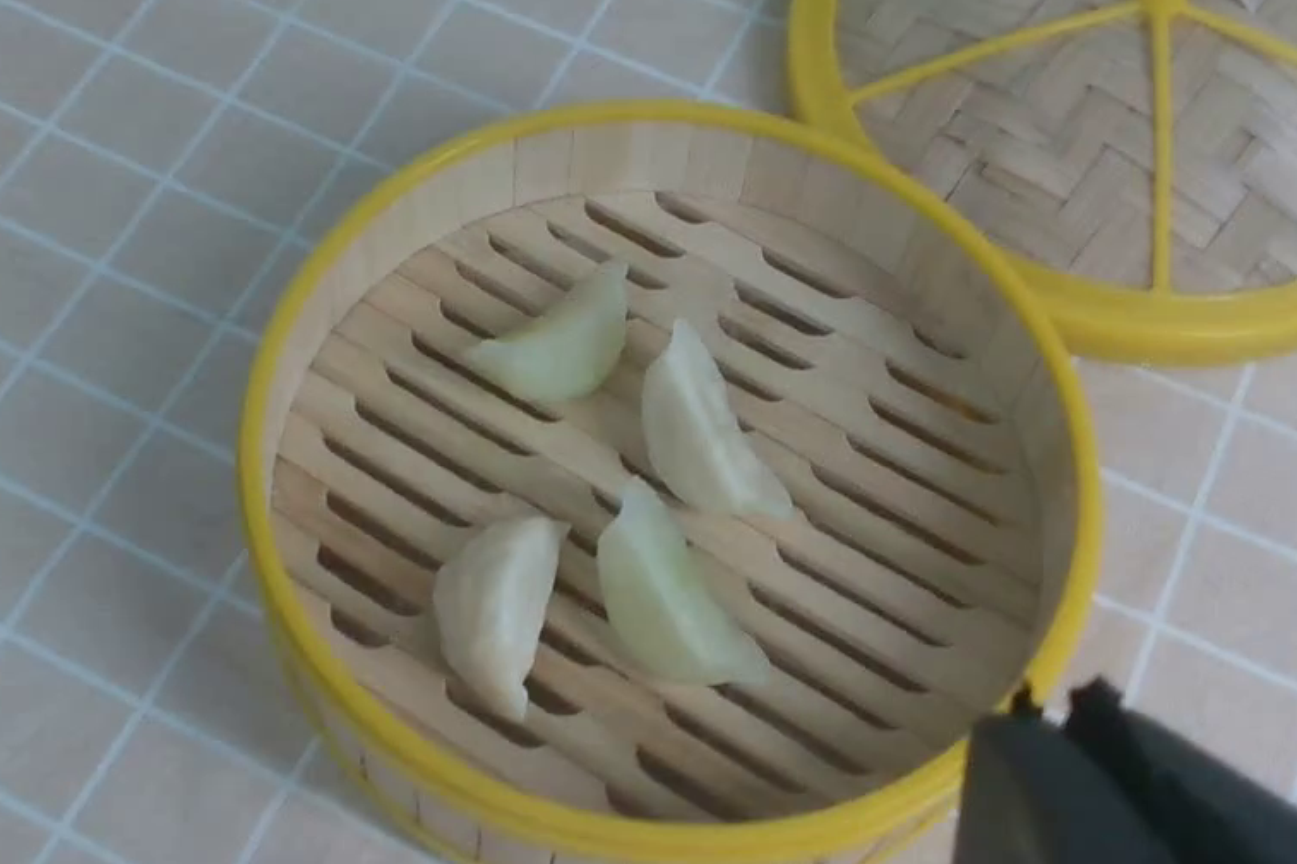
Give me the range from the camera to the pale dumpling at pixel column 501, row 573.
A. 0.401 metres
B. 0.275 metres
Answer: A.
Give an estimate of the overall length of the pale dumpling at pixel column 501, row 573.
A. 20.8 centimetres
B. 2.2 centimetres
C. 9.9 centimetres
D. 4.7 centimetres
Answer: D.
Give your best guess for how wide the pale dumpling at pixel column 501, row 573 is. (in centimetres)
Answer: 2.9 centimetres.
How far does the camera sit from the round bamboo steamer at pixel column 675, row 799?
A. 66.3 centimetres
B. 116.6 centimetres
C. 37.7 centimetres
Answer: C.
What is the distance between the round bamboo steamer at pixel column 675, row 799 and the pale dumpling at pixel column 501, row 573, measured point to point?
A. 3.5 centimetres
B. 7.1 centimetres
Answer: B.
